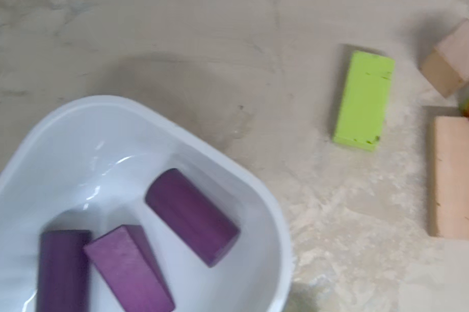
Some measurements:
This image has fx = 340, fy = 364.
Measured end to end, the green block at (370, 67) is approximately 6.2 centimetres.
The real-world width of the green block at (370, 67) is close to 2.9 centimetres.
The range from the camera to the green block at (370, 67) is 23.3 centimetres.
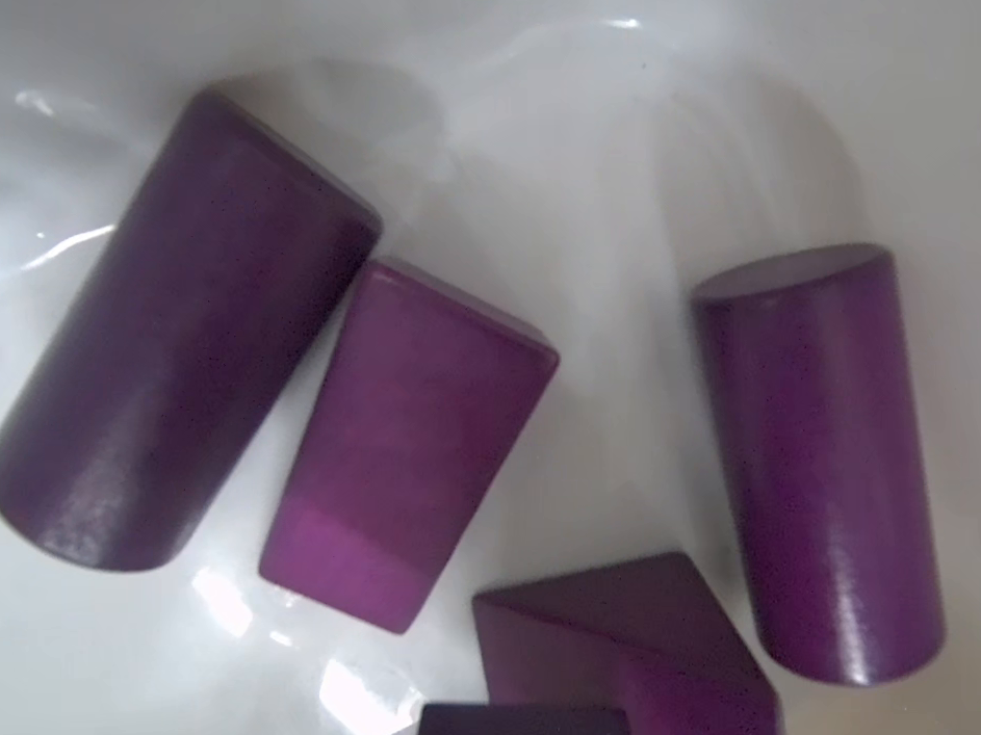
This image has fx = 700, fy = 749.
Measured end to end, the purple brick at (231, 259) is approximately 5.9 centimetres.
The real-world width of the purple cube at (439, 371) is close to 2.8 centimetres.
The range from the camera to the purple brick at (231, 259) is 8.8 centimetres.
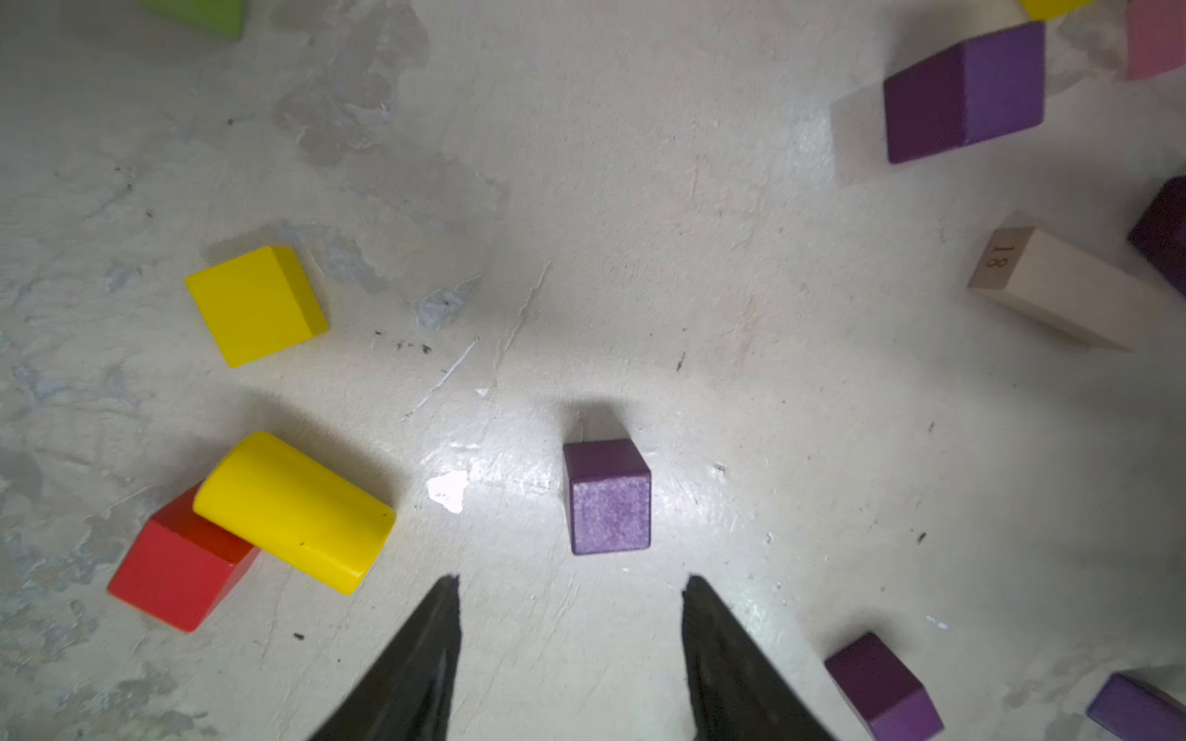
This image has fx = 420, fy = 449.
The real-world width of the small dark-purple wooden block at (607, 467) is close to 2.9 centimetres.
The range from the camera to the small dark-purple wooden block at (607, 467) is 15.2 centimetres.
